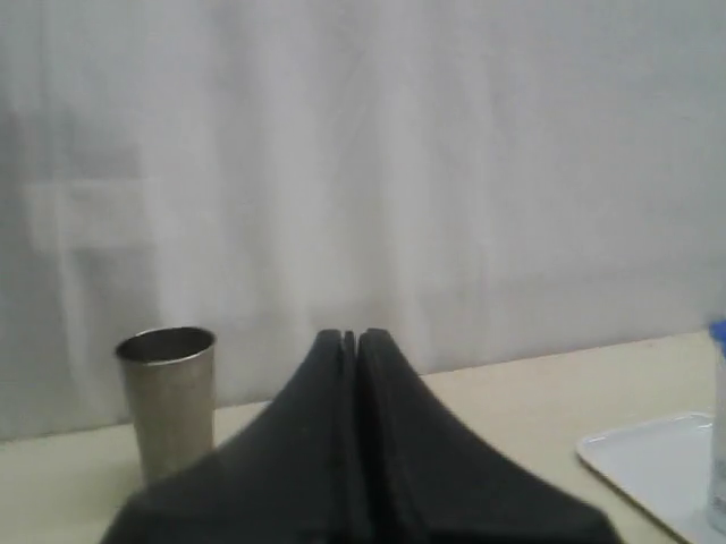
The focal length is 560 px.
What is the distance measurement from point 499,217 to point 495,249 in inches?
1.85

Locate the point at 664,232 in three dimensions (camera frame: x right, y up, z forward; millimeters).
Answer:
(470, 22, 873)

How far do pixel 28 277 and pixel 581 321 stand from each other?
745mm

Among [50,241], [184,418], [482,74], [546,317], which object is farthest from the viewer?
[546,317]

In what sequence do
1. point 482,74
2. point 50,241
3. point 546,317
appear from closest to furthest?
point 50,241 → point 482,74 → point 546,317

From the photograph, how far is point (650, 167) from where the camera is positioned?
83.3 centimetres

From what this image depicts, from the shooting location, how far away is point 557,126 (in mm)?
765

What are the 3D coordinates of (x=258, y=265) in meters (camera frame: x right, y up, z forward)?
(-0.125, -0.023, 0.678)

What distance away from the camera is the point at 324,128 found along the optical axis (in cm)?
66.4

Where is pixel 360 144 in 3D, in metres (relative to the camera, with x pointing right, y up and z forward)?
(-0.001, 0.125, 0.682)

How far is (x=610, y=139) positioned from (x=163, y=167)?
603 millimetres

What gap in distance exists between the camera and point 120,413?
66.7 cm

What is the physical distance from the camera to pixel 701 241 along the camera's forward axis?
0.902 metres

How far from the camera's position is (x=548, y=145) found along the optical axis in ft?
2.518

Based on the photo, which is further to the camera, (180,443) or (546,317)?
(546,317)

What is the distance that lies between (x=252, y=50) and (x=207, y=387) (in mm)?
361

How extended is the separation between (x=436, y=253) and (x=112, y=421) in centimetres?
45.0

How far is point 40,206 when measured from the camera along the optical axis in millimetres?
588

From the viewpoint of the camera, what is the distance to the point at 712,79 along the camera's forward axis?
83.3cm

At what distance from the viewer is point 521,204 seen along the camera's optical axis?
0.778m

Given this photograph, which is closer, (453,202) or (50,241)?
(50,241)

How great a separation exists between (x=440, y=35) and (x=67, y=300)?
20.79 inches

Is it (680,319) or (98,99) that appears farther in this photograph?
(680,319)
